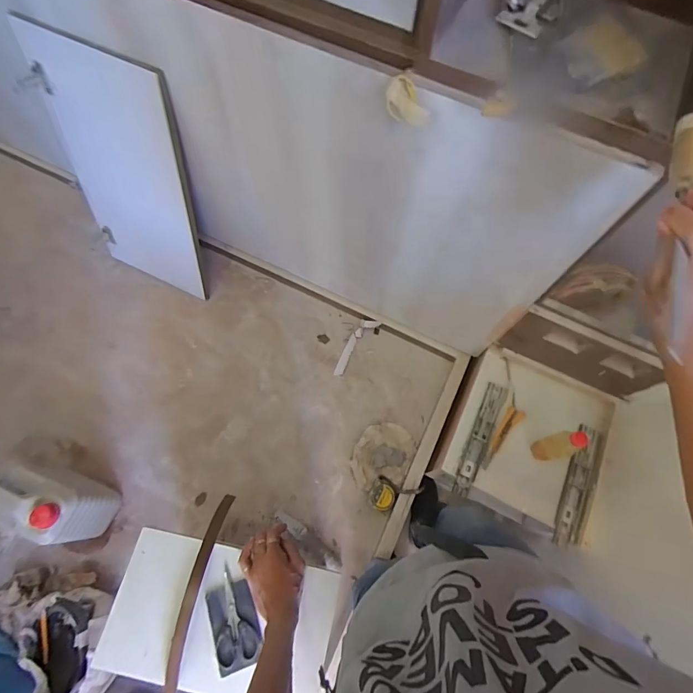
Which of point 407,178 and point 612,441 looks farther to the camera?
point 612,441

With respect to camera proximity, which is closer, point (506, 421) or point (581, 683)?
point (581, 683)

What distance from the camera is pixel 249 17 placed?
0.573 meters

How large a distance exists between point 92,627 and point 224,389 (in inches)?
22.06

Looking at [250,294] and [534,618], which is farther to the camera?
[250,294]

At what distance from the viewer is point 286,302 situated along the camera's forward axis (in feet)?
3.934

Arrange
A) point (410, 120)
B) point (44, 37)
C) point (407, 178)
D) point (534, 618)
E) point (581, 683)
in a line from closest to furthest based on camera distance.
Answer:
point (581, 683) < point (534, 618) < point (410, 120) < point (407, 178) < point (44, 37)

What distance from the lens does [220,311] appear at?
1191mm

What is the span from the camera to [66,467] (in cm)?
105.9

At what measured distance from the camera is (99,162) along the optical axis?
1093mm

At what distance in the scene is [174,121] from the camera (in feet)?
2.658

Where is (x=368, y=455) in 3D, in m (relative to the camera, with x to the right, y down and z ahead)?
(0.059, 0.290, 1.045)

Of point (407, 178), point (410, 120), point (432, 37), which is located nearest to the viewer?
point (432, 37)

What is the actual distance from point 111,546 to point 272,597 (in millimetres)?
628

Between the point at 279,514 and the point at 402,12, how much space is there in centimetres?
102.7

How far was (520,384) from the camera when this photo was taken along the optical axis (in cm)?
97.6

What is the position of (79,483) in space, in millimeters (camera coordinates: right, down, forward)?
(-710, 365, 1061)

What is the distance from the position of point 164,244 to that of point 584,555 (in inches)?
55.74

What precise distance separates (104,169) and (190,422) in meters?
0.750

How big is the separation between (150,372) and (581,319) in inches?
42.92

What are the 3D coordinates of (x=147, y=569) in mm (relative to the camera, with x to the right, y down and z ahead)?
(-333, 374, 668)

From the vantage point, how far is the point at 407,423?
3.592ft

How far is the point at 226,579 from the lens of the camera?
0.653 meters
